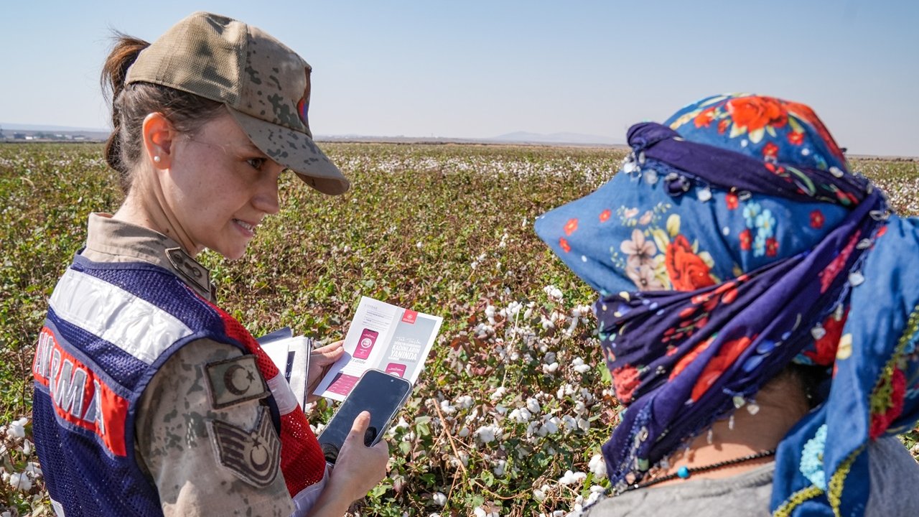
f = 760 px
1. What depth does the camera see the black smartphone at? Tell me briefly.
Approximately 0.885 meters.
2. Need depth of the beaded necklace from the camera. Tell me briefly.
Close to 0.562 meters.
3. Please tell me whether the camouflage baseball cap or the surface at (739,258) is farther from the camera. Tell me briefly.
That would be the camouflage baseball cap.
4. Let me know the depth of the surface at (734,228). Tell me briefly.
Approximately 0.529 meters.
